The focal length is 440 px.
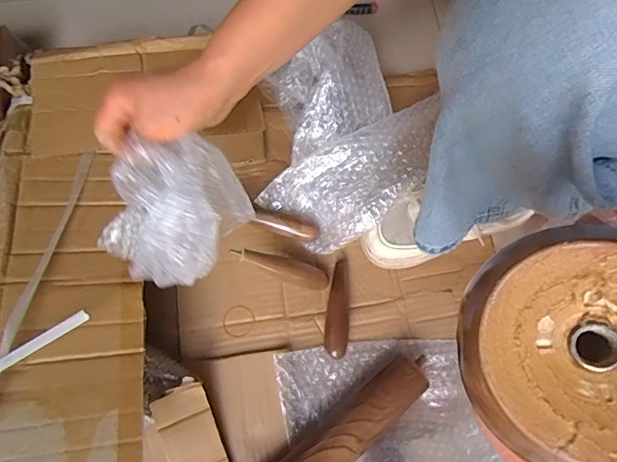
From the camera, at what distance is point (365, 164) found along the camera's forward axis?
1.787ft

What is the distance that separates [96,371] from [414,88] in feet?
1.882

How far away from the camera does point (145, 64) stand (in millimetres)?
564

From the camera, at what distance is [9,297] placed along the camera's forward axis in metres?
0.436

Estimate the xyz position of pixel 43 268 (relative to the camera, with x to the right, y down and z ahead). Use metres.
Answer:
(-0.273, 0.039, 0.454)

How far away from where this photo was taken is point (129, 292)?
1.546 ft

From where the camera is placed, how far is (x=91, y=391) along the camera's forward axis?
0.424 m

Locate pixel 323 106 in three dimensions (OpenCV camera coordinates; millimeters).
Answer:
(19, -156, 551)

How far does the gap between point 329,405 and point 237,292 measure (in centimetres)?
17.9

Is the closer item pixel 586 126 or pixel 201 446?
pixel 586 126

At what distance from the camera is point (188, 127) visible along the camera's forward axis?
0.350 m

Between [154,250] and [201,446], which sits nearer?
[154,250]

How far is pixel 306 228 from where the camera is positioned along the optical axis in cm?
56.7

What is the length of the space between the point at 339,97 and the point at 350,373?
1.126ft

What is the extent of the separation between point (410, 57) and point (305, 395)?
52.3cm

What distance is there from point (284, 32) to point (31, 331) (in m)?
0.370

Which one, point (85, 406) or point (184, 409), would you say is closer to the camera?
point (85, 406)

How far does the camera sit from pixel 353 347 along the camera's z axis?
0.551 m

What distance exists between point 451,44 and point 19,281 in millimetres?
455

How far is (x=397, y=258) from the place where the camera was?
56.6 centimetres

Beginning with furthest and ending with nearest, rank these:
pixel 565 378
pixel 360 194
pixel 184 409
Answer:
pixel 360 194
pixel 184 409
pixel 565 378

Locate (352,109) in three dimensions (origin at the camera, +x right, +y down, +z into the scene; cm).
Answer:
(5.7, -15.7, 56.4)

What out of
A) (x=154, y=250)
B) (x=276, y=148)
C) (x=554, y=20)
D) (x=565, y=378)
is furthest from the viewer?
(x=276, y=148)
